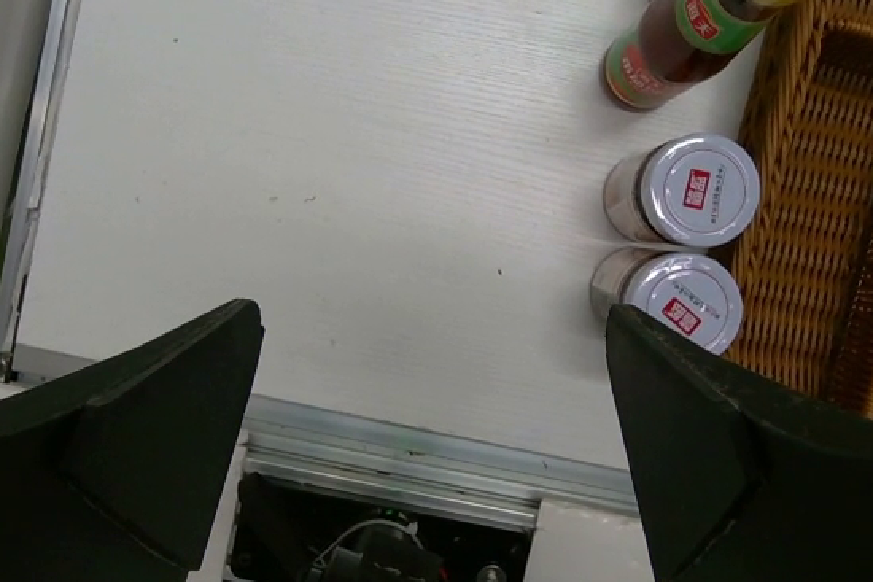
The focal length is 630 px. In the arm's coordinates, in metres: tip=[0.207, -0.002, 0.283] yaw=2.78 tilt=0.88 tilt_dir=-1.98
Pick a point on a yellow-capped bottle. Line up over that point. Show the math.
Yellow-capped bottle: at (698, 23)
Spot straight below the gripper: (428, 271)
Offset right in the image ~ 0.122 m
Offset up in the image ~ 0.118 m
Image right, in the arm's axes = (cos(yaw), sin(yaw)) = (cos(2.78), sin(2.78)) = (-0.935, 0.354)
Image up, in the arm's axes = (-sin(yaw), cos(yaw)) = (-0.354, -0.935)
Move = offset right * image right + offset up * image up = 0.122 * (-0.935, 0.354) + 0.118 * (-0.354, -0.935) = (-0.156, -0.067) m
Target = tip + move = (0.207, -0.002) + (-0.156, -0.067) = (0.051, -0.069) m
Distance to move = sqrt((-0.156)**2 + (-0.067)**2) = 0.170 m
Lined up before moving (within 0.02 m)? 0.170 >= 0.02, so no
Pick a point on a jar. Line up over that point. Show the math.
Jar: at (689, 193)
Spot straight below the gripper: (428, 271)
Offset right in the image ~ 0.138 m
Offset up in the image ~ 0.045 m
Image right, in the arm's axes = (cos(yaw), sin(yaw)) = (cos(2.78), sin(2.78)) = (-0.935, 0.354)
Image up, in the arm's axes = (-sin(yaw), cos(yaw)) = (-0.354, -0.935)
Move = offset right * image right + offset up * image up = 0.138 * (-0.935, 0.354) + 0.045 * (-0.354, -0.935) = (-0.145, 0.007) m
Target = tip + move = (0.207, -0.002) + (-0.145, 0.007) = (0.062, 0.005) m
Distance to move = sqrt((-0.145)**2 + 0.007**2) = 0.145 m
Lined up before moving (within 0.02 m)? 0.145 >= 0.02, so no
